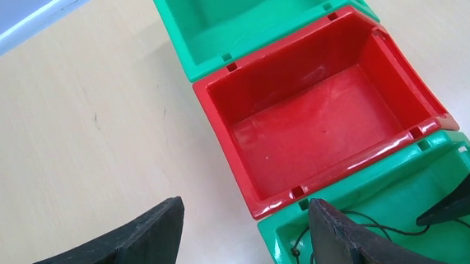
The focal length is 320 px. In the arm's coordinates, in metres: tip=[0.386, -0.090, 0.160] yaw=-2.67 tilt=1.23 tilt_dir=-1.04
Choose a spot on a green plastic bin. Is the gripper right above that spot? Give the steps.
Green plastic bin: at (221, 12)
Going straight down, the gripper lands at: (264, 225)
Gap right in the image ≈ -0.045 m
Gap up in the image ≈ 0.220 m
Image right, in the arm's axes = (cos(yaw), sin(yaw)) = (cos(-2.67), sin(-2.67)) = (-0.891, -0.454)
Image up, in the arm's axes = (-sin(yaw), cos(yaw)) = (0.454, -0.891)
Move = gap right × image right + gap up × image up = -0.045 × (-0.891, -0.454) + 0.220 × (0.454, -0.891) = (0.140, -0.176) m
New position = tip + move = (0.386, -0.090) + (0.140, -0.176) = (0.526, -0.266) m
Distance to move = √(0.140² + (-0.176)²) = 0.225 m
Lined up (within 0.02 m)? 0.225 ≥ 0.02, so no
